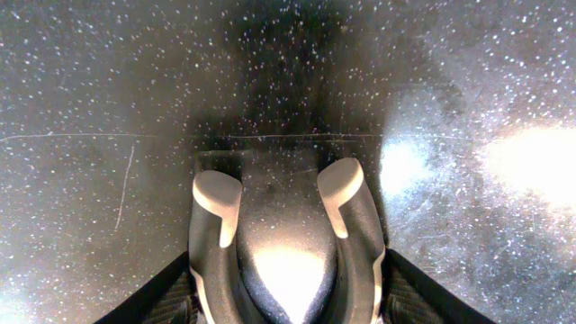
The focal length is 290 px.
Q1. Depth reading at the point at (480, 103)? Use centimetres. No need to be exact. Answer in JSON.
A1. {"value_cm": 8}

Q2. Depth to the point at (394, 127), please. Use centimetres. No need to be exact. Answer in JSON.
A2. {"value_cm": 8}

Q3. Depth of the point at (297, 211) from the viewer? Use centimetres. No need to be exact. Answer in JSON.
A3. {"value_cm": 9}

